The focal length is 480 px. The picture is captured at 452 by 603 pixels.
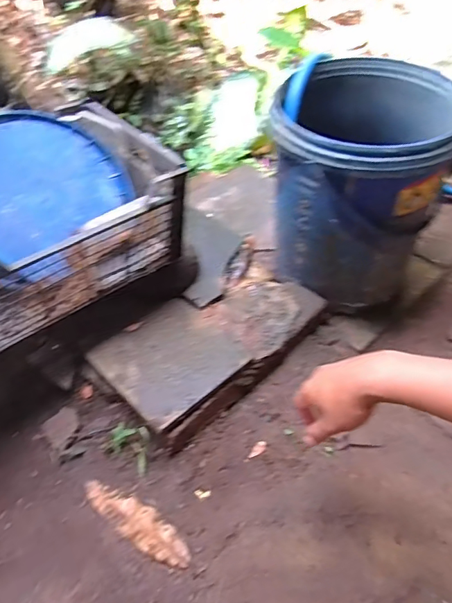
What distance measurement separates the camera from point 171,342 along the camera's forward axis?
2.657 feet

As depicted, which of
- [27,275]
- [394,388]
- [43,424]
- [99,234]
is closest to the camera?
[394,388]

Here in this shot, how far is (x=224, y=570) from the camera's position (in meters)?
0.664

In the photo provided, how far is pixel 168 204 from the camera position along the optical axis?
75.0cm

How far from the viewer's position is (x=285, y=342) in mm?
830

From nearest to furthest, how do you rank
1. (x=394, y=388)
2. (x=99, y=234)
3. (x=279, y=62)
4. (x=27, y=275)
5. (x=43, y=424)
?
(x=394, y=388), (x=27, y=275), (x=99, y=234), (x=43, y=424), (x=279, y=62)

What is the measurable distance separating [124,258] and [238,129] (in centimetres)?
110.8

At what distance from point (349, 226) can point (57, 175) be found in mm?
482

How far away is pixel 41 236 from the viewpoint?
2.470ft

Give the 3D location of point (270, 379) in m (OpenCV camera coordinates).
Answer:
(0.076, 0.135, 0.841)

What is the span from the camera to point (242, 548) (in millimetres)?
681

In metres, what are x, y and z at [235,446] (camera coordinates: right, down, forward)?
(0.013, 0.223, 0.750)

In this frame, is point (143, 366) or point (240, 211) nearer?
point (143, 366)

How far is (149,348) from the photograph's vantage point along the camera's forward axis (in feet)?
2.610

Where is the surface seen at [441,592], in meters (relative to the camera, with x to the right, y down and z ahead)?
(0.285, 0.387, 0.664)

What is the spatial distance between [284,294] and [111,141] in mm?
415

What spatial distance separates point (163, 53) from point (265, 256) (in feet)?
4.094

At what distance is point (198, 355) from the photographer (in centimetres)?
79.1

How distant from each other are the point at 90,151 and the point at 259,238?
44.0cm

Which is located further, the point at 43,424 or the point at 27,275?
the point at 43,424

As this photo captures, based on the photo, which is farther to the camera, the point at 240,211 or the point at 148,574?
the point at 240,211

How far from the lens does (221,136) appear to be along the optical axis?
5.575 ft

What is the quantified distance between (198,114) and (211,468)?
4.464 feet
